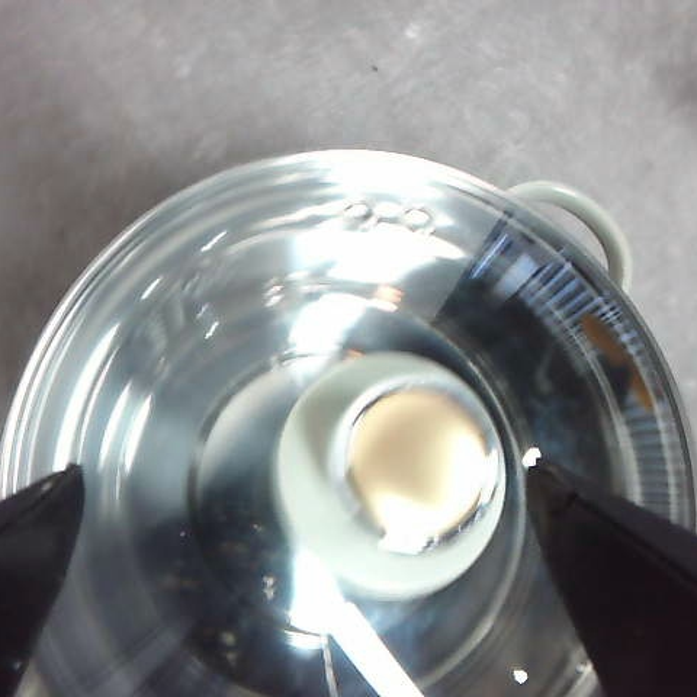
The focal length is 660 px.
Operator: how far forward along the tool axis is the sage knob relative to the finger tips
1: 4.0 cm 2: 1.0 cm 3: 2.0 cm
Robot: 1
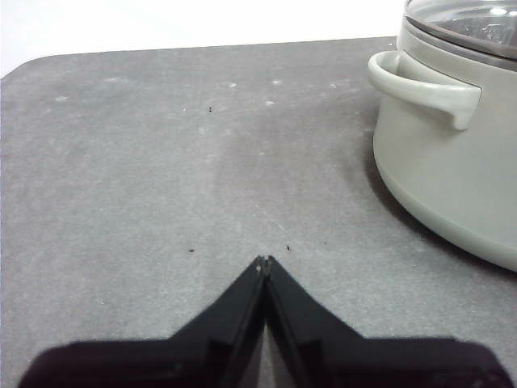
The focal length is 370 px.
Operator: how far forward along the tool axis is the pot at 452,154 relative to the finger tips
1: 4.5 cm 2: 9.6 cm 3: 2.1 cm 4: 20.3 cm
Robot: 2
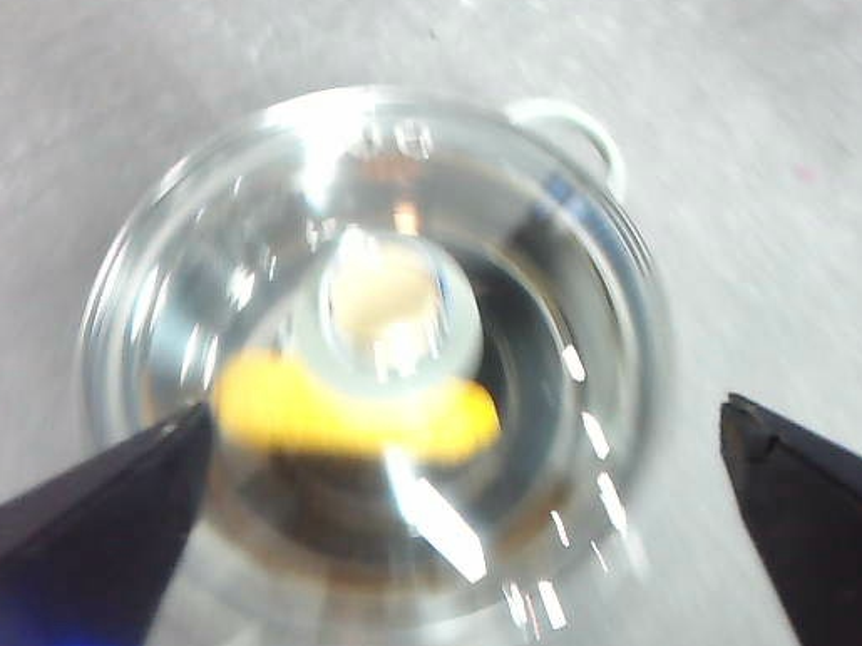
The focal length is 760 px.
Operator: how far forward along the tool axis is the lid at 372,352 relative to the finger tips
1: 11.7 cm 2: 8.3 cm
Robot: 1
